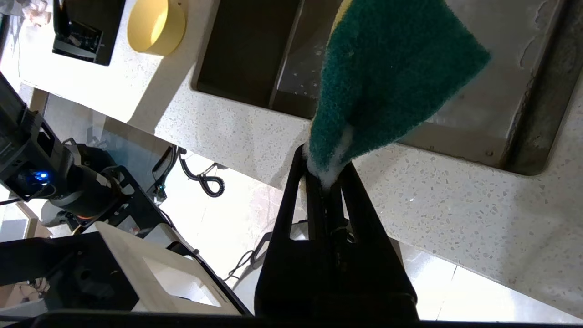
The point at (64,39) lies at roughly 747 mm from the camera.
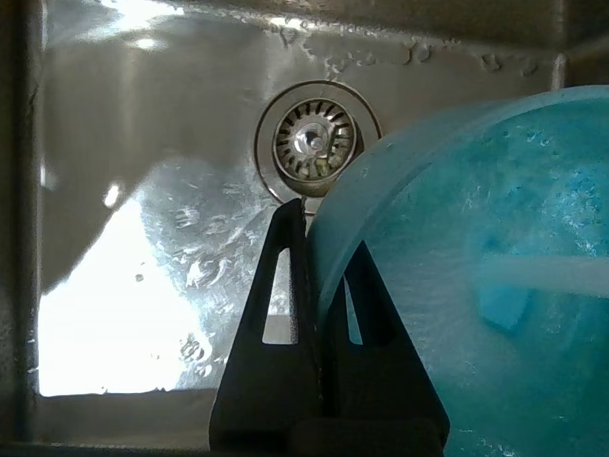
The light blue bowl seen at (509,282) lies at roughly 166 mm from the camera.
